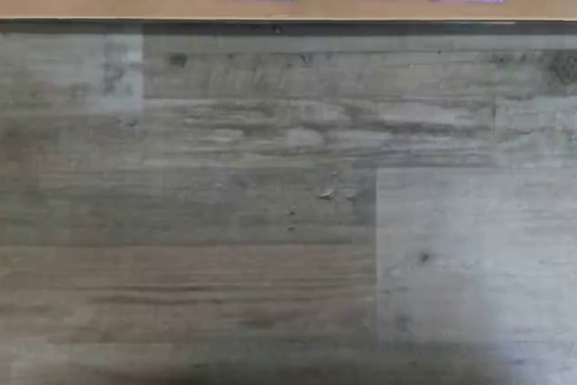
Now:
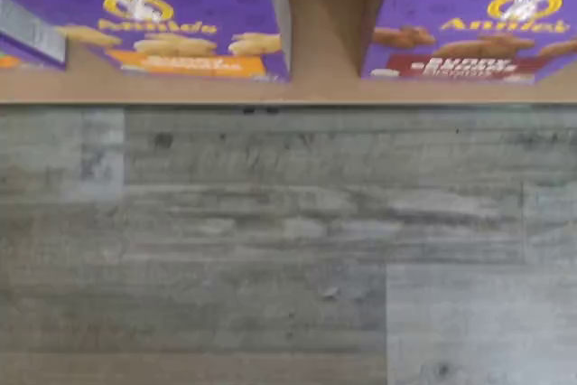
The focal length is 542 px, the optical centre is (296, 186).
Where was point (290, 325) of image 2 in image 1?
[292, 222]
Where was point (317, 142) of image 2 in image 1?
[316, 61]
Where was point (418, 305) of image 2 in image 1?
[403, 203]
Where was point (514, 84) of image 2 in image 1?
[487, 0]
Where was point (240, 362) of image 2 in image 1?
[248, 254]
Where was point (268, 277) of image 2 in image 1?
[273, 180]
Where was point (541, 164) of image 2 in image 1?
[511, 80]
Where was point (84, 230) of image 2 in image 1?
[108, 139]
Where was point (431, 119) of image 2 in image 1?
[416, 41]
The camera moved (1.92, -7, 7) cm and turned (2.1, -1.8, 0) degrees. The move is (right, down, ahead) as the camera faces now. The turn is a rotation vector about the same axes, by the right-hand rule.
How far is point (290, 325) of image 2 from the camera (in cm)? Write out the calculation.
In image 1: (292, 222)
Lens distortion: small
Without the rotation = (292, 222) rotated by (-2.1, 1.8, 0) degrees = (309, 242)
Shift in y = 242 - 325 = -83 px
Pixels from centre = 242 - 186 = 56 px
Depth = (focal length * move down - pixels from centre * move ahead) / shift = (542 * (-7) - 56 * 7) / (-83) = (-3794 - 392) / (-83) = -4186 / (-83) = 50.4 cm
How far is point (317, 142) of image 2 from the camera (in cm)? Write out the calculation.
In image 1: (316, 61)
Lens distortion: small
Without the rotation = (316, 61) rotated by (-2.1, 1.8, 0) degrees = (333, 82)
Shift in y = 82 - 142 = -60 px
Pixels from centre = 82 - 186 = -104 px
Depth = (focal length * move down - pixels from centre * move ahead) / shift = (542 * (-7) - (-104) * 7) / (-60) = (-3794 - (-728)) / (-60) = -3066 / (-60) = 51.1 cm
